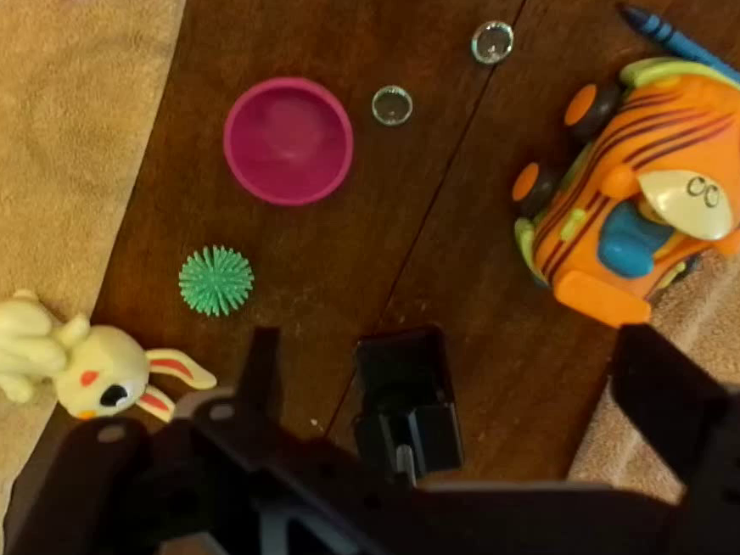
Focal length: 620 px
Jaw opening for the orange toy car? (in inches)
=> 3.1
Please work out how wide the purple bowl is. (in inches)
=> 2.4
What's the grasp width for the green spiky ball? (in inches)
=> 1.6
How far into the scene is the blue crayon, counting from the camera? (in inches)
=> 11.2
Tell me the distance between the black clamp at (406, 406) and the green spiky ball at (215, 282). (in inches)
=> 4.7
